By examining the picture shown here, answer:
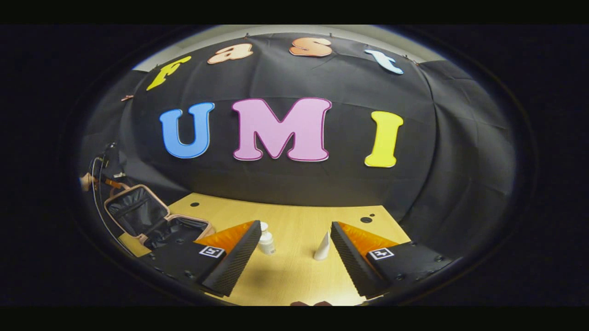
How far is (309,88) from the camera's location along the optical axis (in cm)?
40.7

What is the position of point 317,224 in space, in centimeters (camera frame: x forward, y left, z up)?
(55.7, -9.5, -23.2)

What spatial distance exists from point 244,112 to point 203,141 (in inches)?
9.78

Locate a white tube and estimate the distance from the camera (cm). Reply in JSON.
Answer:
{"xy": [321, 248], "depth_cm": 32.5}

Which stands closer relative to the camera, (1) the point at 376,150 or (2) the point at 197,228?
(2) the point at 197,228

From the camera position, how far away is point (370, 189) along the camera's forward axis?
1.987 ft

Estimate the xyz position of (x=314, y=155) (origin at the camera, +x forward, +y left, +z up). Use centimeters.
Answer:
(53.5, -7.5, 9.2)

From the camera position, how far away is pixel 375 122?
0.450 meters

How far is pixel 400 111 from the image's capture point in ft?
1.325

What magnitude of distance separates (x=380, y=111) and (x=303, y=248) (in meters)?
0.672

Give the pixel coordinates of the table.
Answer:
[294,280]

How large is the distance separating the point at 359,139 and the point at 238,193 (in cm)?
62.4

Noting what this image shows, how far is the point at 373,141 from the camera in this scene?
0.490m

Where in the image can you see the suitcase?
(154, 220)

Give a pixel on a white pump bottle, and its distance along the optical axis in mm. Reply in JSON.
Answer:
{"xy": [266, 239], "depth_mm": 332}

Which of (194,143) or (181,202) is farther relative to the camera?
(181,202)

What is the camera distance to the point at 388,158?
52.0 cm

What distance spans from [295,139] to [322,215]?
403 mm

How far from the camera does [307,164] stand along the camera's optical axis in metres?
0.556

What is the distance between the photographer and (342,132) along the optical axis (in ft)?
1.586

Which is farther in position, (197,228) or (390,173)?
(390,173)
